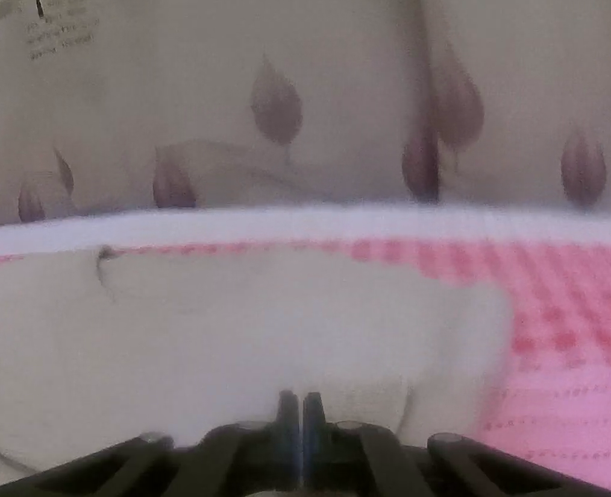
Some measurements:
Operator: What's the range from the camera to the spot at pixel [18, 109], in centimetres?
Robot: Around 48.8 centimetres
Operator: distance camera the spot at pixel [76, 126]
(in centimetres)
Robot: Around 47.2 centimetres
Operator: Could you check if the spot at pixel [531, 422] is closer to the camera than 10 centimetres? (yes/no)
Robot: No
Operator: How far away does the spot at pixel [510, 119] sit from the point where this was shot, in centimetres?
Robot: Around 35.6 centimetres
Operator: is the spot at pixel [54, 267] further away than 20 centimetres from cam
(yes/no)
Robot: Yes
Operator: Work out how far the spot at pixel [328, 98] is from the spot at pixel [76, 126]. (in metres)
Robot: Around 0.295 metres
